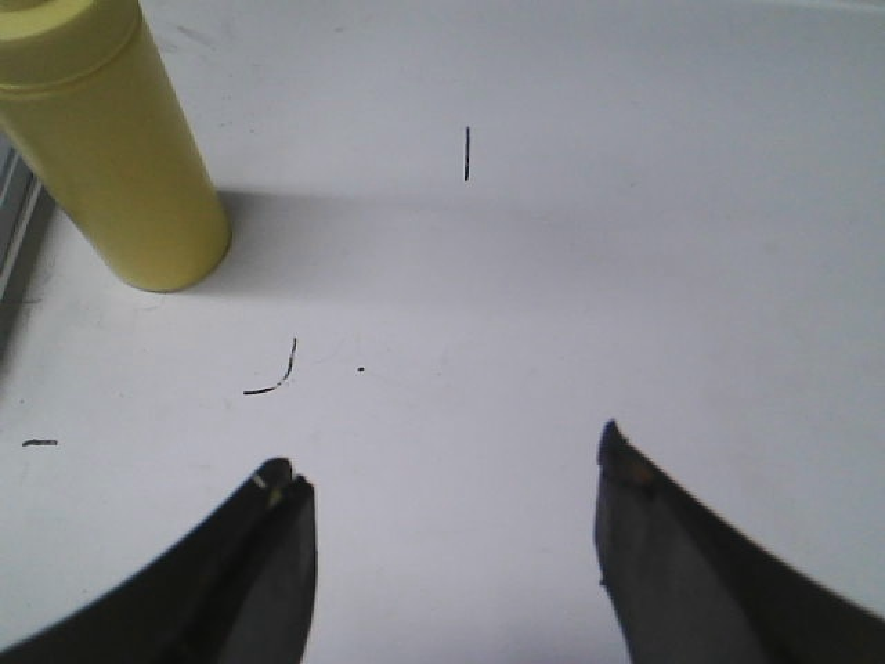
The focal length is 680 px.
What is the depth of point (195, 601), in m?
0.07
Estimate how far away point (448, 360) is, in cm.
34.3
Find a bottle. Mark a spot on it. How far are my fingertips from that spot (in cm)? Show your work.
Where the fingertips would meet: at (455, 502), depth: about 11.7 cm
Bottle: at (116, 145), depth: about 25.1 cm
Ahead = object depth - fingertip depth = 25.1 - 11.7 = 13.4 cm
Right of the fingertips: about -12.1 cm
Down from the fingertips: about -9.4 cm
Total distance = sqrt(ahead^2 + right^2 + down^2) = sqrt(13.4^2 + (-12.1)^2 + (-9.4)^2) = 20.4 cm
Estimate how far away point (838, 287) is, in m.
0.38
